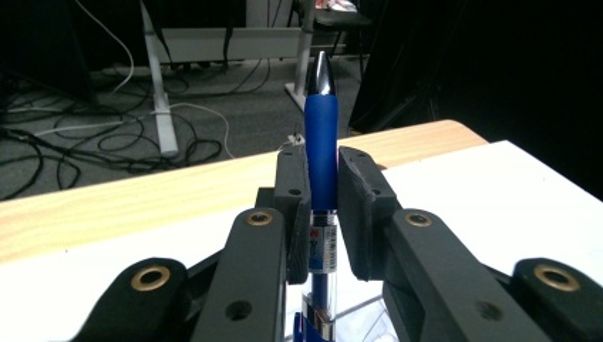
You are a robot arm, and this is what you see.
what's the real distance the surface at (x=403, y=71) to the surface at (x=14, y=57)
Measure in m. 1.616 m.
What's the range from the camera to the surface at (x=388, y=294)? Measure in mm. 79 mm.
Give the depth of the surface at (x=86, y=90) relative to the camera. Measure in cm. 123.8 cm.
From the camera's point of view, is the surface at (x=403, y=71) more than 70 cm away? Yes.
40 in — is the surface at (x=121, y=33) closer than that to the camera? No.
